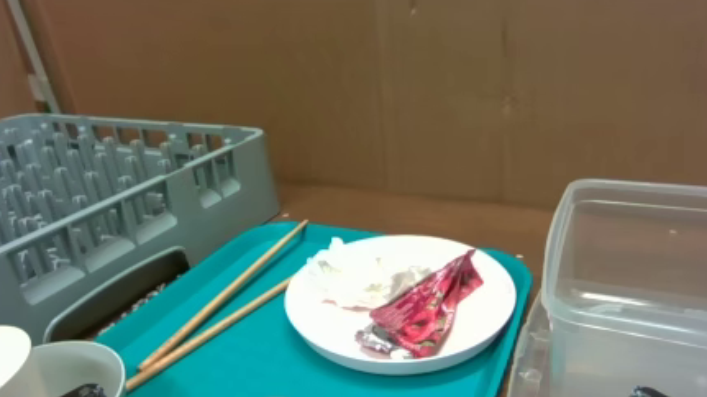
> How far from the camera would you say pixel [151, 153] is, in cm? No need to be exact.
72 cm
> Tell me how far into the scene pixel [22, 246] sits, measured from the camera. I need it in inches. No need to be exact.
16 in
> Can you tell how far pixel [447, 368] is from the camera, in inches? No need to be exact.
15 in
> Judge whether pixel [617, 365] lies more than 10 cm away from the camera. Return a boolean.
True
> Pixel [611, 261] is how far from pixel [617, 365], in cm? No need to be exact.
18 cm
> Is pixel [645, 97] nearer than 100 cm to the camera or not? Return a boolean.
True
